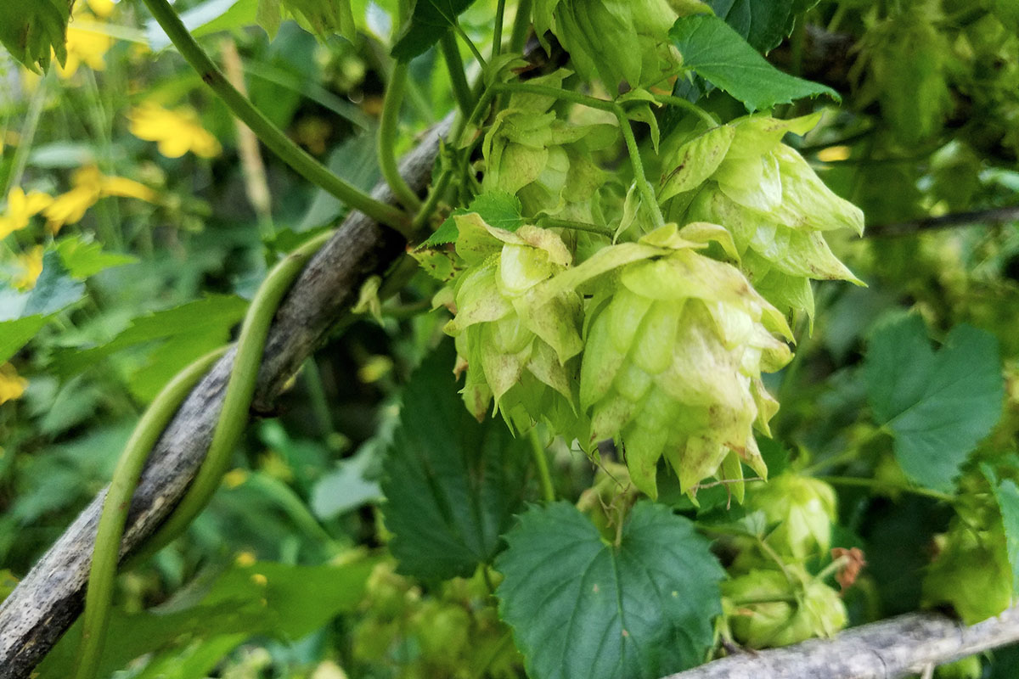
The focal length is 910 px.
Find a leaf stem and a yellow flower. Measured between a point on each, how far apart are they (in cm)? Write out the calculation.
Leaf stem: at (391, 138), depth ≈ 18.4 cm
Yellow flower: at (91, 195), depth ≈ 35.8 cm
Gap in the image plane ≈ 14.2 cm
Depth gap = 35.8 − 18.4 = 17.4 cm
Total distance = √(gap in the image plane² + depth gap²) = √(14.2² + 17.4²) = 22.5 cm
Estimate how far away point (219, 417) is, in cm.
17.2
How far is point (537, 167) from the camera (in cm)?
14.3
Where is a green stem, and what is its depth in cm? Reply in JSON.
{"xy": [235, 393], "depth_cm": 17.1}
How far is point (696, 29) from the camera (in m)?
0.14
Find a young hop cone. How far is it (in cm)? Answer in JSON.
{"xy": [677, 356], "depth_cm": 12.1}
